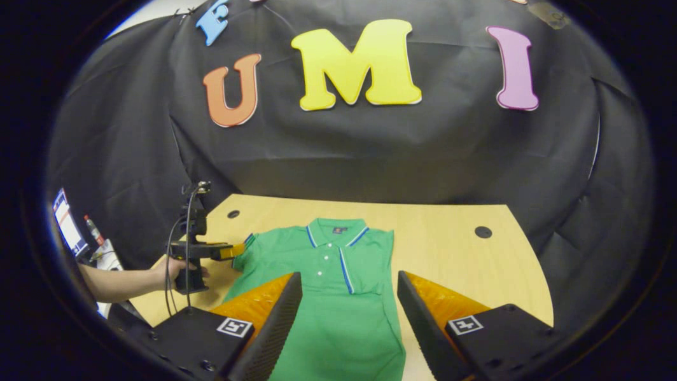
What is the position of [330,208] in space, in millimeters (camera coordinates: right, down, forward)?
(-27, 68, 677)

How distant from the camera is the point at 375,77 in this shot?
45.7 cm

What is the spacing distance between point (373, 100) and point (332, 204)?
40.2 centimetres

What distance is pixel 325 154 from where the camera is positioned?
61.9 centimetres

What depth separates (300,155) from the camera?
0.644m

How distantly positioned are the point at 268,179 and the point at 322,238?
14.01 inches

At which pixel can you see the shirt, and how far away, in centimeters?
(333, 310), 33.6 centimeters

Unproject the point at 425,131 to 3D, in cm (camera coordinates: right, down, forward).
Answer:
(23.5, -18.1, 49.2)

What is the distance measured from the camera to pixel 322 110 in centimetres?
55.1

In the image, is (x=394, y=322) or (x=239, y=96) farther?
(x=239, y=96)

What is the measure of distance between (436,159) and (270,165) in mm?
550

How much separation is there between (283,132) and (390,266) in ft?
1.775

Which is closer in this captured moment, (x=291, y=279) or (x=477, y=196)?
(x=291, y=279)

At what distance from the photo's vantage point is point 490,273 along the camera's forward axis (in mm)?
331

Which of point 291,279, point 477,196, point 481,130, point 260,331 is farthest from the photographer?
point 477,196

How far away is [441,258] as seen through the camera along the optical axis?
0.413 metres

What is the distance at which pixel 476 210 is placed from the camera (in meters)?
0.541

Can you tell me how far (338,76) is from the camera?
483mm
